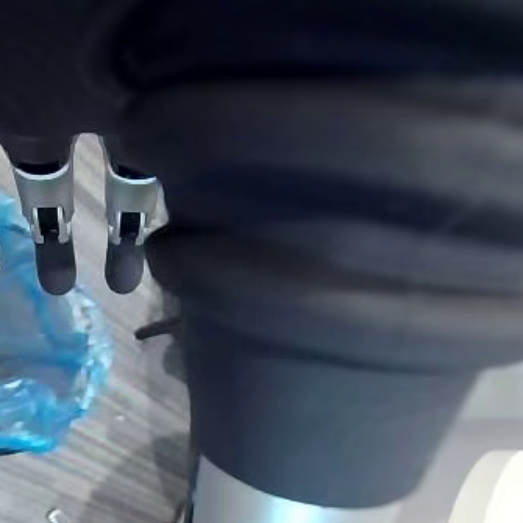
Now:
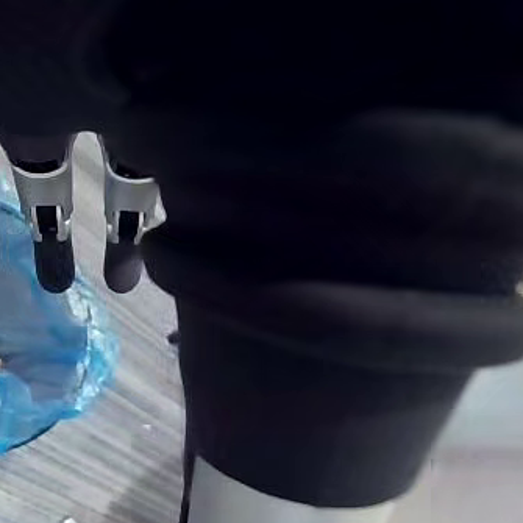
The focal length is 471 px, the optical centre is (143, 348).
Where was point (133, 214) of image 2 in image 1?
on the gripper
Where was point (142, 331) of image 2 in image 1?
[114, 329]
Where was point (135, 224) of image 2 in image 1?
on the gripper
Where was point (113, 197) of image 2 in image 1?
on the gripper
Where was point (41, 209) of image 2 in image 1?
on the gripper
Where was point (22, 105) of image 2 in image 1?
on the gripper
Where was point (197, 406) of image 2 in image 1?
on the gripper
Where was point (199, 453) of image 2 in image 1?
on the gripper
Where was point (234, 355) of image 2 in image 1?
on the gripper
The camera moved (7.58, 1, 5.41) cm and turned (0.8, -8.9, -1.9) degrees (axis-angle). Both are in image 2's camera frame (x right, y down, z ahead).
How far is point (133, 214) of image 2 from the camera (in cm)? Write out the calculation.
Match in image 1: it moves with the camera, so can't triangulate
Depth by eye ≈ 14.1 cm
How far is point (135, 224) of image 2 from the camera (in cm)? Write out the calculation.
Match in image 1: it moves with the camera, so can't triangulate
Depth by eye ≈ 14.5 cm
